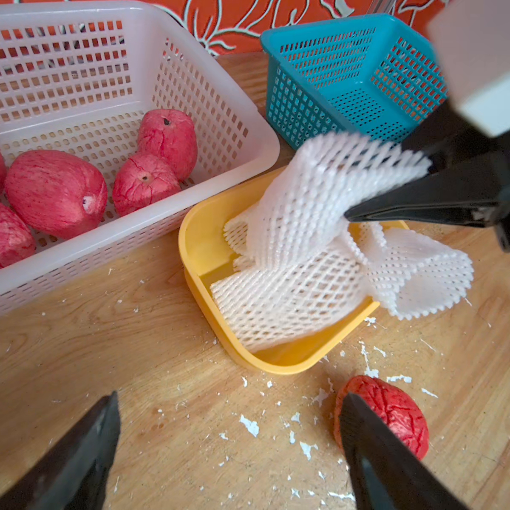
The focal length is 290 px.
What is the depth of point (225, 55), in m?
0.556
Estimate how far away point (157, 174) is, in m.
0.268
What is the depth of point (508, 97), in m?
0.095
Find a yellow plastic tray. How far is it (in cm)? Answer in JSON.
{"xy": [206, 253], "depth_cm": 30.2}
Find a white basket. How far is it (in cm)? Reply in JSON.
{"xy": [59, 73], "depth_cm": 32.0}
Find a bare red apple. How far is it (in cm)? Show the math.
Pixel: (56, 186)
Edges: (41, 230), (70, 155)
Apparent size = √((70 − 41)² + (230 − 155)²) = 80 px
Actual size ≈ 6.5 cm
Distance = focal length × actual size / apparent size = 290 × 6.5 / 80 = 23.6 cm
